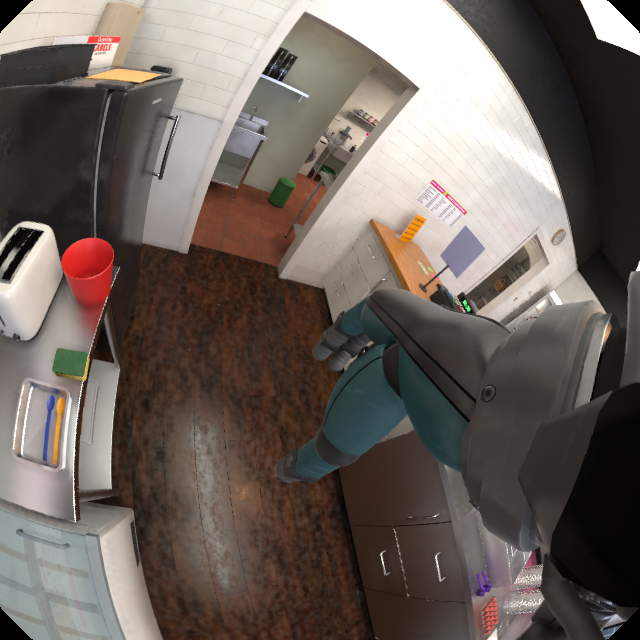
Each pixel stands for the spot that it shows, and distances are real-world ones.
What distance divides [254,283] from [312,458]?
7.300 ft

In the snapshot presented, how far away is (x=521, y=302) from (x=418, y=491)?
4.640 m

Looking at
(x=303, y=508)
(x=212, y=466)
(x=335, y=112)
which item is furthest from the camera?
(x=335, y=112)

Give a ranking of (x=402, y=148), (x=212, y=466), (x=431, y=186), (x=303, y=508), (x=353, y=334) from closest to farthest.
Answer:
(x=353, y=334) → (x=212, y=466) → (x=303, y=508) → (x=402, y=148) → (x=431, y=186)

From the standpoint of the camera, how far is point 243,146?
2.247 meters

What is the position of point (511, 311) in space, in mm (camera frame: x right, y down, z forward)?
(3782, -168, 4149)

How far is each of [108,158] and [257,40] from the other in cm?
118.7

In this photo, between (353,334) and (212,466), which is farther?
(212,466)

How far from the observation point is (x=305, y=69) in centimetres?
200.3

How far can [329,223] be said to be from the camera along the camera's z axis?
204.4 centimetres

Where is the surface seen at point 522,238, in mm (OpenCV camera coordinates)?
(2583, -1040, 2485)

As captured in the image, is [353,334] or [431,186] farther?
[431,186]

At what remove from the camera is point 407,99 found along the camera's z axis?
48.54 inches

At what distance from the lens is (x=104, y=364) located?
991 mm

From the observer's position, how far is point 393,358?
86 millimetres

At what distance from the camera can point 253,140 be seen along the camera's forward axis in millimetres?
2215

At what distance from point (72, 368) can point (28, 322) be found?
0.177 metres

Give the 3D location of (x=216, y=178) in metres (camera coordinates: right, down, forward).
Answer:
(-1.203, -1.645, 2.539)

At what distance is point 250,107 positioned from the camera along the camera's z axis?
2.305 metres

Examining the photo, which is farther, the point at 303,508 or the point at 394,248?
the point at 394,248

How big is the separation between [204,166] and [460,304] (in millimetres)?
2011

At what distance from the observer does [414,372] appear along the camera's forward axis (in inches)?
2.76

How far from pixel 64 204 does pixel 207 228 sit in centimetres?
191.0
